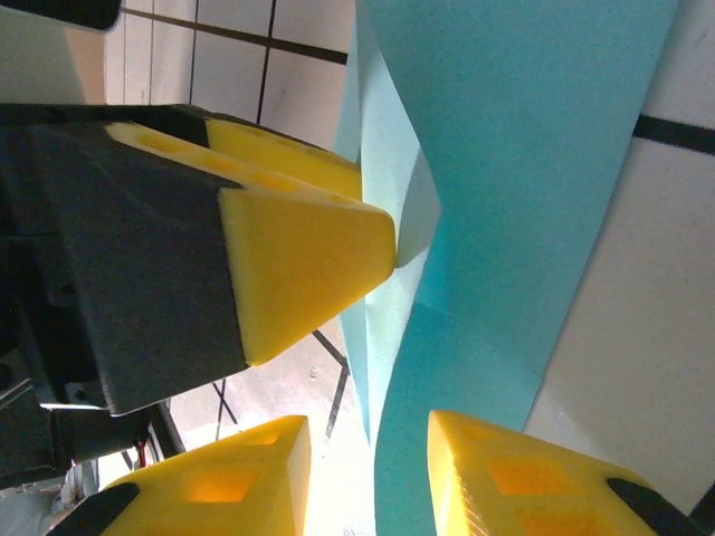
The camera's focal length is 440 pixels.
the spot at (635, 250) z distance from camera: 8cm
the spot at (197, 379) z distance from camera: 9cm
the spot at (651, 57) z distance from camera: 8cm
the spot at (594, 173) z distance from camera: 9cm
